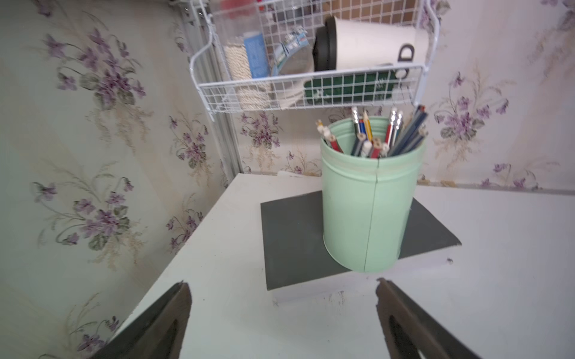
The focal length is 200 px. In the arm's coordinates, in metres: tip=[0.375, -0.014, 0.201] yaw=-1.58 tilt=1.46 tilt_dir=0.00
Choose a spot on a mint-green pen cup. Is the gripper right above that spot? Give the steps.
Mint-green pen cup: at (367, 211)
Going straight down, the gripper lands: below the image
Error right in the image ≈ 0.081 m
Error up in the image ≈ 0.101 m
Image right, in the arm's axes = (cos(yaw), sin(yaw)) = (cos(-1.58), sin(-1.58)) = (-0.009, -1.000)
Image up, in the arm's axes = (-sin(yaw), cos(yaw)) = (1.000, -0.009)
Move = error right · image right + error up · image up = 0.081 · (-0.009, -1.000) + 0.101 · (1.000, -0.009) = (0.100, -0.082) m
New position = tip + move = (0.375, -0.014) + (0.100, -0.082) = (0.475, -0.096) m
Length of the move = √(0.100² + (-0.082)²) = 0.129 m
Lined up (within 0.02 m)? 0.129 ≥ 0.02, so no
